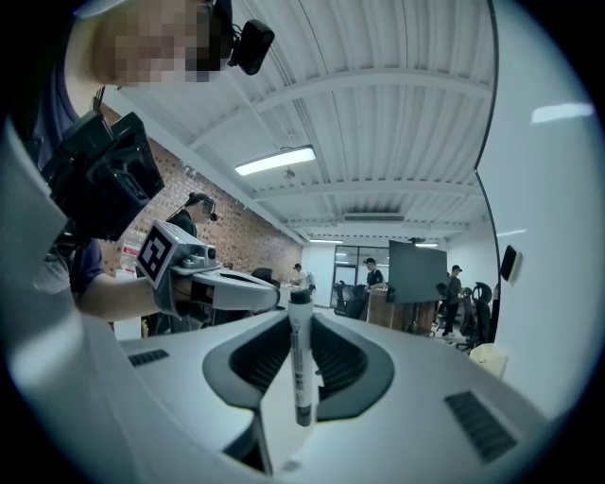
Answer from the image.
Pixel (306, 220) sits 169.3 inches from the camera.
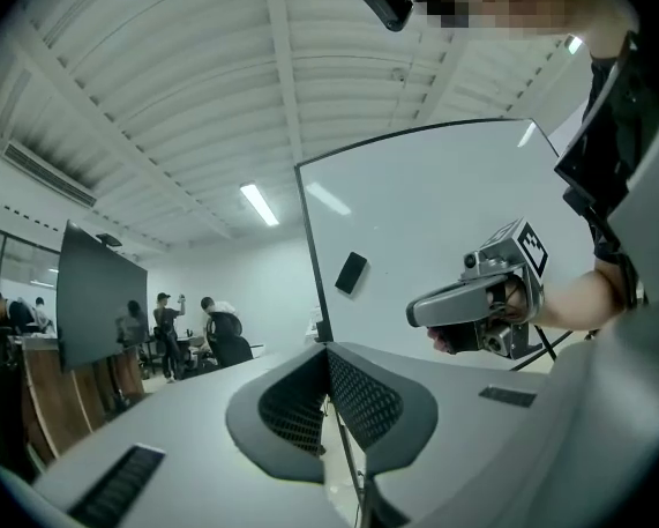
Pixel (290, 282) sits 138.2 inches from the camera.
